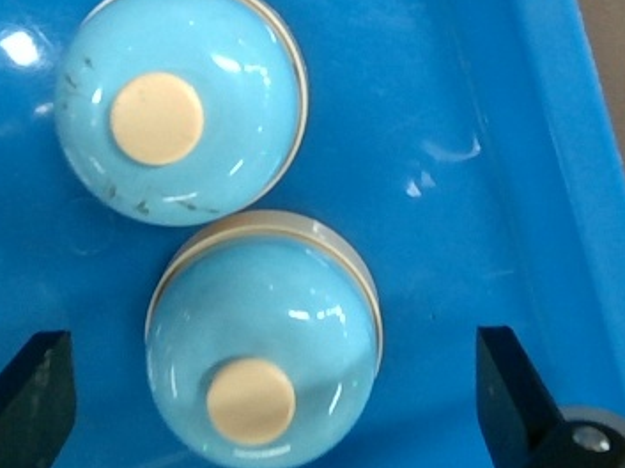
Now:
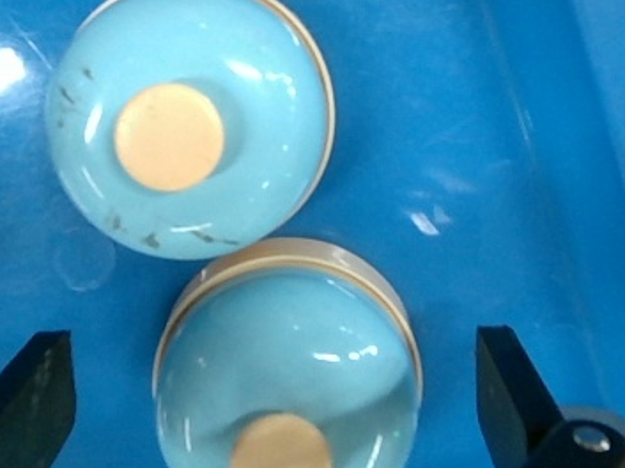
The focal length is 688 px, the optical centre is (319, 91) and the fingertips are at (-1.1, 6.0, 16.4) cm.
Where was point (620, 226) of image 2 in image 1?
[557, 205]
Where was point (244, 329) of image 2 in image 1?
[223, 287]
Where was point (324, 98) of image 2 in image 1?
[298, 86]
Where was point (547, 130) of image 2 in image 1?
[496, 118]
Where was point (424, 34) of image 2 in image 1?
[390, 30]
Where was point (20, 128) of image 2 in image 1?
[30, 107]
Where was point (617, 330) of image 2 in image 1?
[559, 301]
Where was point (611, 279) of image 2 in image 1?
[553, 254]
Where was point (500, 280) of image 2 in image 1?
[457, 254]
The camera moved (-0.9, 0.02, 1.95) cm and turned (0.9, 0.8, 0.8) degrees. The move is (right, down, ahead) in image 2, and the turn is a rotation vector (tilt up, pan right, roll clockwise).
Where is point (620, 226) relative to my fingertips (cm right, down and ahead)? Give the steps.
Same point in image 1: (557, 205)
Lens distortion: small
Without the rotation = (557, 205) rotated by (-0.9, -0.8, -0.8) degrees = (549, 212)
Disparity in x = 549 - 620 = -71 px
Pixels from centre = 549 - 319 = 230 px
Depth = (focal length * move right - pixels from centre * move ahead) / disparity = (688 * (-0.9) - 230 * 1.95) / (-71) = (-619.2 - 448.5) / (-71) = -1067.7 / (-71) = 15.0 cm
Right of the camera = (x - centre x) * depth / focal length = (620 - 319) * 15.0 / 688 = 6.6 cm
Down from the camera = (y - centre y) * depth / focal length = (226 - 91) * 15.0 / 688 = 2.9 cm
From the fingertips = (right, down, depth) - fingertips = (6.6, 2.9, 15.0) - (-1.1, 6.0, 16.4) = (7.7, -3.1, -1.4) cm
Would closing now pinch that exact spot? no
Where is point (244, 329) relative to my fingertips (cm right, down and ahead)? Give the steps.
Same point in image 1: (223, 287)
Lens distortion: small
Without the rotation = (223, 287) rotated by (-0.9, -0.8, -0.8) degrees = (216, 301)
Disparity in x = 216 - 244 = -28 px
Pixels from centre = 216 - 319 = -103 px
Depth = (focal length * move right - pixels from centre * move ahead) / disparity = (688 * (-0.9) - (-103) * 1.95) / (-28) = (-619.2 - (-200.85)) / (-28) = -418.35 / (-28) = 14.9 cm
Right of the camera = (x - centre x) * depth / focal length = (244 - 319) * 14.9 / 688 = -1.6 cm
Down from the camera = (y - centre y) * depth / focal length = (329 - 91) * 14.9 / 688 = 5.2 cm
From the fingertips = (right, down, depth) - fingertips = (-1.6, 5.2, 14.9) - (-1.1, 6.0, 16.4) = (-0.5, -0.8, -1.5) cm
Would closing now pinch that exact spot? yes
